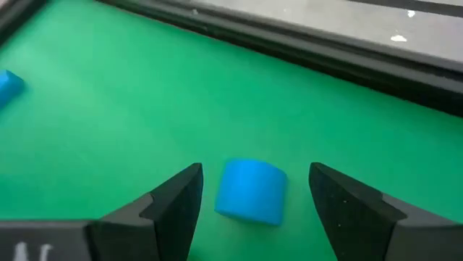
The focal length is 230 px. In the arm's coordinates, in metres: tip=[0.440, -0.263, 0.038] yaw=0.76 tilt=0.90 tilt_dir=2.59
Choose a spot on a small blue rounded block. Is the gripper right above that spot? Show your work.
Small blue rounded block: at (251, 190)
Where the gripper would land: (260, 178)
Gap right in the picture ≈ -0.005 m
Gap up in the picture ≈ -0.005 m
Picture right, in the arm's axes = (cos(yaw), sin(yaw)) = (cos(0.76), sin(0.76)) = (0.725, 0.689)
Picture up, in the arm's axes = (-sin(yaw), cos(yaw)) = (-0.689, 0.725)
Move = gap right × picture right + gap up × picture up = -0.005 × (0.725, 0.689) + (-0.005) × (-0.689, 0.725) = (0.000, -0.007) m
Goal = tip + move = (0.440, -0.263) + (0.000, -0.007) = (0.440, -0.270) m
Distance to move = √(0.000² + (-0.007)²) = 0.007 m
Lined up (within 0.02 m)? 0.007 < 0.02, so yes
